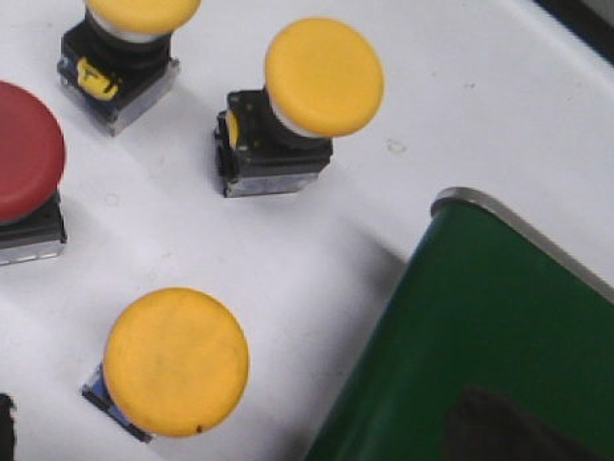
For this image, determine the depth of the yellow button at 175,358. In cm, please. Number only.
16.7

In the real world, how wide is the yellow button at 175,358? In cm, please. Number only.
3.7

